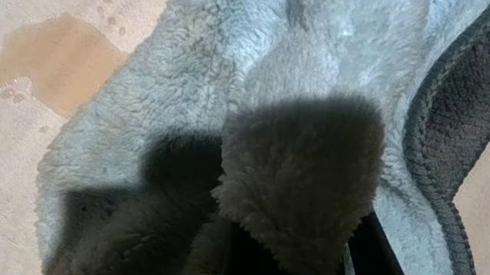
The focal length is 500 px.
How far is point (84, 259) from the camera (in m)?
0.12
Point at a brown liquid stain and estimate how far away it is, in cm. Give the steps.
Location: (58, 54)
Edges: (14, 100), (85, 22)
Size in the image = sqrt((85 - 14)**2 + (100 - 22)**2) = 105 px
True size ~ 2.9 cm
Distance = focal length * true size / size in the image = 500 * 2.9 / 105 = 13.8 cm
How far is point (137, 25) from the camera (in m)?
0.14
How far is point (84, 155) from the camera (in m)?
0.12
